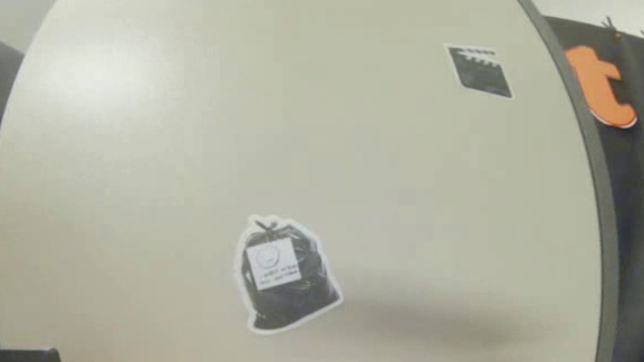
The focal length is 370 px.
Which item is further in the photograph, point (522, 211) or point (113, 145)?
point (522, 211)

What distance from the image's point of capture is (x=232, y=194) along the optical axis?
0.533 feet

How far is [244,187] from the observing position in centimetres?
16.5

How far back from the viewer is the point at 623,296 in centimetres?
56.1

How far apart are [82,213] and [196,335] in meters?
0.086

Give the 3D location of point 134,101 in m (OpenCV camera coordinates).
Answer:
(-0.093, -0.054, 0.169)

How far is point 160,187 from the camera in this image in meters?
0.157

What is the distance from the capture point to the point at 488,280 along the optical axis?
17.6 centimetres

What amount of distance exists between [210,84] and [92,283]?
0.124m

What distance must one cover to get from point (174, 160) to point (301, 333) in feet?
0.357

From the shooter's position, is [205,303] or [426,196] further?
[426,196]

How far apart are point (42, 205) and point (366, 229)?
160 mm

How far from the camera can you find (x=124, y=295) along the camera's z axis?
0.450 ft

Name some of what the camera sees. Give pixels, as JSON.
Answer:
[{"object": "dark bag-shaped sticker", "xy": [286, 275]}]

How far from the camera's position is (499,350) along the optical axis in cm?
16.5

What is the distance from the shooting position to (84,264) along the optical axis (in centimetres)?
13.8

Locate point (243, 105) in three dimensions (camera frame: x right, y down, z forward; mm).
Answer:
(-38, -45, 179)
